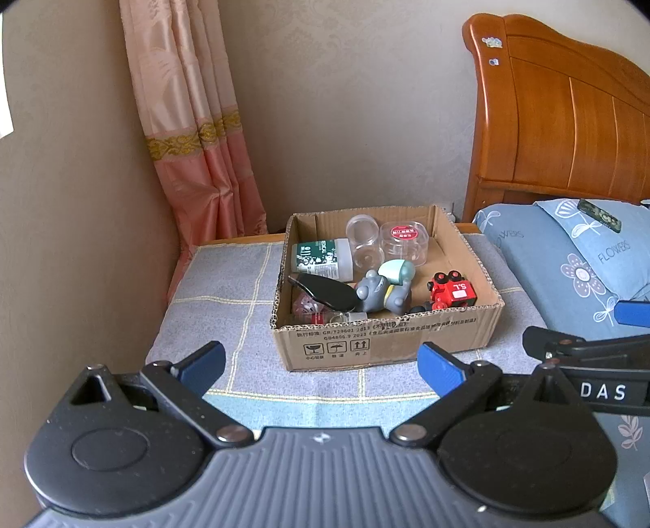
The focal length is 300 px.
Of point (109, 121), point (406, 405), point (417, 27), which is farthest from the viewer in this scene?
point (417, 27)

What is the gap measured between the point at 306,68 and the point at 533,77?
0.703 meters

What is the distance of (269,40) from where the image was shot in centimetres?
70.7

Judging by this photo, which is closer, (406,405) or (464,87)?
(406,405)

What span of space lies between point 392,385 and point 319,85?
855 millimetres

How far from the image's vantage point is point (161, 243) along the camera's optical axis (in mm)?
716

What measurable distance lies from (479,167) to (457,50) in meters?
0.393

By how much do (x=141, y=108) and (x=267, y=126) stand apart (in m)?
0.446

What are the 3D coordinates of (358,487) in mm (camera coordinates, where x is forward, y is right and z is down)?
(45, 7, 39)

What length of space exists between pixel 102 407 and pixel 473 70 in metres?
1.087

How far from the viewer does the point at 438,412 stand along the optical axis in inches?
2.63

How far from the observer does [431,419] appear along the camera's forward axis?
6.4 centimetres

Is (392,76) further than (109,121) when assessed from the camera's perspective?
Yes

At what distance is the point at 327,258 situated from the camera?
40.6 centimetres

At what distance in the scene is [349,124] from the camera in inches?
34.62

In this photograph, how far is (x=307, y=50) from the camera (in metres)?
0.730

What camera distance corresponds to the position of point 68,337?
38.8 centimetres

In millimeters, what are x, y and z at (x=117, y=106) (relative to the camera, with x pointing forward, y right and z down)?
(480, -450, -366)

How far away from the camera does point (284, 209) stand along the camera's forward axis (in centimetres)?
107.8

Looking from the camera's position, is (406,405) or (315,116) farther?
(315,116)

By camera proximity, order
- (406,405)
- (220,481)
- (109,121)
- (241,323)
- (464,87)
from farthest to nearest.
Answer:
1. (464,87)
2. (109,121)
3. (241,323)
4. (406,405)
5. (220,481)

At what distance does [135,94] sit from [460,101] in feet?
3.041

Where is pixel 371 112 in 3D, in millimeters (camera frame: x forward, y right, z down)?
(849, 159, -503)
